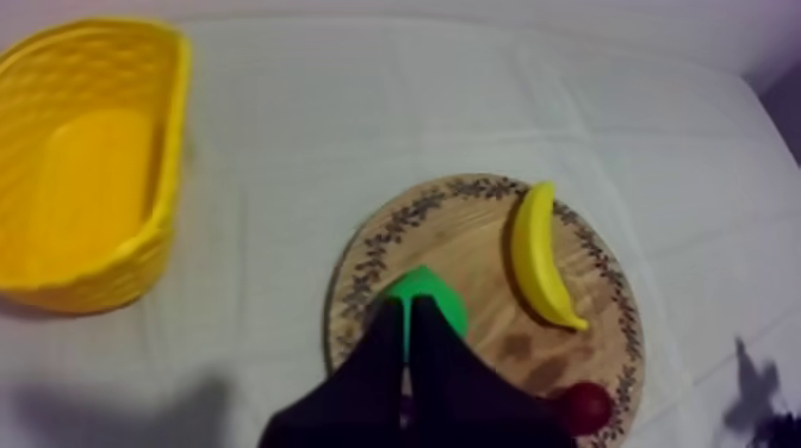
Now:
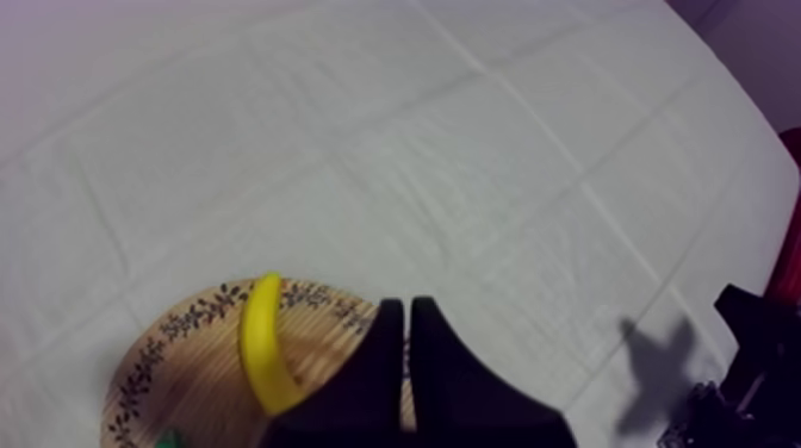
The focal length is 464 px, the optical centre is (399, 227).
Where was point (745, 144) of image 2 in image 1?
out of view
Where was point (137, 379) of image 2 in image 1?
[411, 213]
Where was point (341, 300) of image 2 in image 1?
[583, 228]
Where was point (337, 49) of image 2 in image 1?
[586, 76]
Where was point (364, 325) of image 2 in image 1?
[595, 251]
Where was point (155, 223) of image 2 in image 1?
[450, 117]
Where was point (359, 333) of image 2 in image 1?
[591, 255]
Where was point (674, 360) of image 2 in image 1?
[764, 389]
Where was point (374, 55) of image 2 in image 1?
[609, 92]
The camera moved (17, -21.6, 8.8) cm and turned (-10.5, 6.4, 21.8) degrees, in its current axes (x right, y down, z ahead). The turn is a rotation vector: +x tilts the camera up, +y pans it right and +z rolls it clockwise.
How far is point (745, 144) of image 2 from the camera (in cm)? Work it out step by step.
In image 1: out of view, so can't triangulate
Depth by eye ≈ 67.1 cm
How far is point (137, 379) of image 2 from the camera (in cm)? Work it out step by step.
In image 1: (411, 213)
Lens distortion: too large to triangulate
Depth by eye ≈ 33.6 cm
